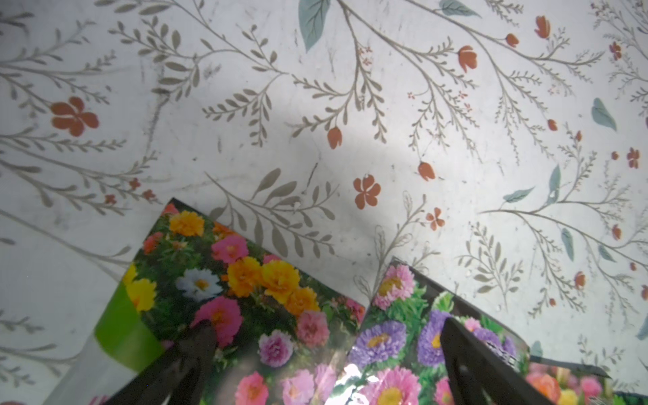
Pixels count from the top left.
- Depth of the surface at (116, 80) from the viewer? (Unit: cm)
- about 9.3 cm
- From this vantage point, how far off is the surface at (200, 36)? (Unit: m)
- about 0.102 m
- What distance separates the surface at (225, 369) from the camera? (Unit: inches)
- about 3.9 in
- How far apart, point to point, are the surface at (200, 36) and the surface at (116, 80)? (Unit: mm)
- about 38 mm
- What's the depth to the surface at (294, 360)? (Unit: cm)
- about 10.6 cm
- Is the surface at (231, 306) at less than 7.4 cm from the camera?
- no
